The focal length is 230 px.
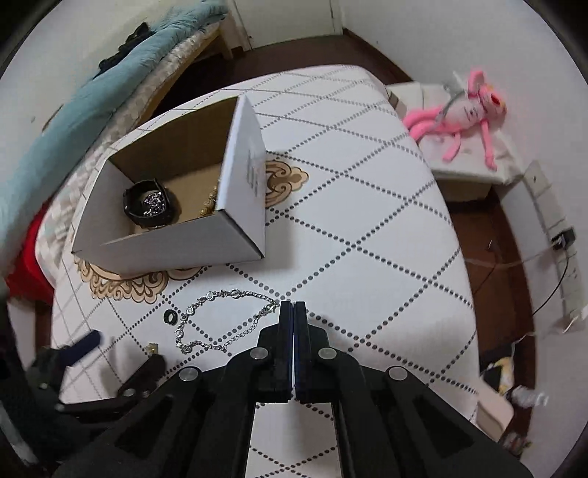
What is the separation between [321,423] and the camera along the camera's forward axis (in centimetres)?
11.6

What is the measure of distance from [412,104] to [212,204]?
26.88 inches

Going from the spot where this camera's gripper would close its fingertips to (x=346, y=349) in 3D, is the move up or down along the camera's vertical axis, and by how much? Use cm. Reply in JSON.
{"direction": "down", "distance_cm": 2.7}

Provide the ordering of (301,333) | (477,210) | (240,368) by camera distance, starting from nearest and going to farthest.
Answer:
1. (240,368)
2. (301,333)
3. (477,210)

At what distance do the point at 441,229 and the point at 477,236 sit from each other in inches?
23.26

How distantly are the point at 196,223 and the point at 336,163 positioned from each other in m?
0.132

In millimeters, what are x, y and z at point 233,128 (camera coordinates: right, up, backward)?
(-39, 79, -129)

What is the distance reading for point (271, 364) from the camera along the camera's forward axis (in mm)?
78

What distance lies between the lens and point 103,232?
0.560 ft

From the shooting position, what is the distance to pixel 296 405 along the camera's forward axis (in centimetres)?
12.4

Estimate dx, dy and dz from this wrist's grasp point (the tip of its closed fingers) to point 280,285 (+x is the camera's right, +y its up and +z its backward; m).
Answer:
(-0.010, 0.011, -0.028)

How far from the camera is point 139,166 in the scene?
19.5 centimetres

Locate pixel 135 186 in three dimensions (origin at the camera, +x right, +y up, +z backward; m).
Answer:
(-0.175, 0.070, -0.200)

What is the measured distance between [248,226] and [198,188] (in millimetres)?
108

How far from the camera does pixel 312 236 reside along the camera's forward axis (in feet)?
0.545

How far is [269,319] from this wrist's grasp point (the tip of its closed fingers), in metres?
0.029

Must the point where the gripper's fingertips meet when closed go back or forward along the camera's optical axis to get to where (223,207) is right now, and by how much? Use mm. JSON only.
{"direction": "back", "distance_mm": 25}

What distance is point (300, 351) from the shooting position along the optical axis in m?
0.084

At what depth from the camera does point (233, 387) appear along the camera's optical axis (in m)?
0.061

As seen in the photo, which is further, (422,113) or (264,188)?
(422,113)

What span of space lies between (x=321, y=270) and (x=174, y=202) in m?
0.163

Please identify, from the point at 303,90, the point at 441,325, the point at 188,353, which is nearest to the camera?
the point at 441,325

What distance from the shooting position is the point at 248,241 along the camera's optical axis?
138 millimetres

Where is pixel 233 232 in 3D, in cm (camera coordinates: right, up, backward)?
(-3.3, 0.9, -12.4)

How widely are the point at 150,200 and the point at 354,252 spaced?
0.210m

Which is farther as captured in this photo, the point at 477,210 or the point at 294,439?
the point at 477,210

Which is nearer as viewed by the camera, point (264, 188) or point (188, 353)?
point (188, 353)
